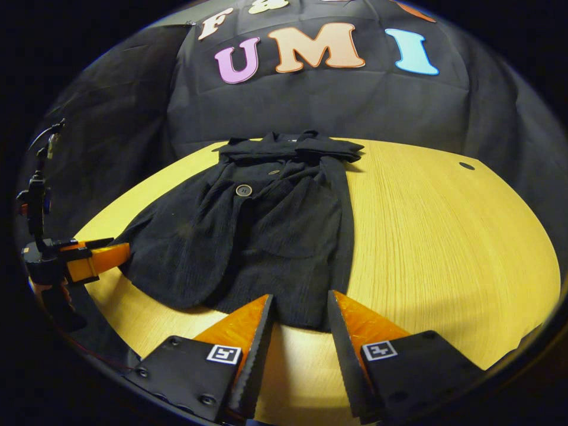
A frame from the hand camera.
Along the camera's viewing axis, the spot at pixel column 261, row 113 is 74 centimetres out.
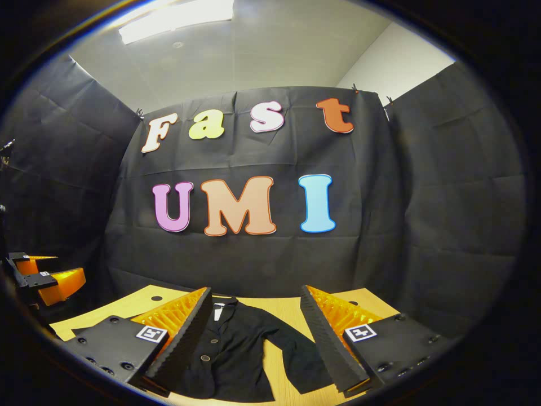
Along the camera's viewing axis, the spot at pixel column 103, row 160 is 81 centimetres out.
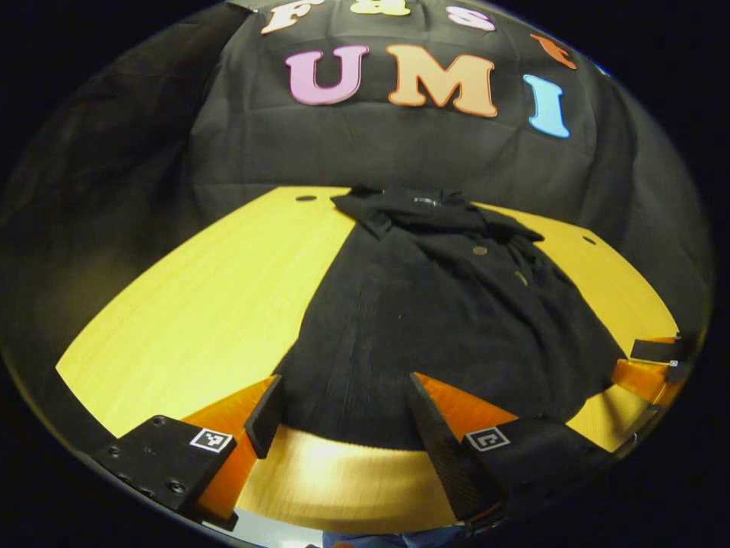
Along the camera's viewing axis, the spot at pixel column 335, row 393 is 14 centimetres out.
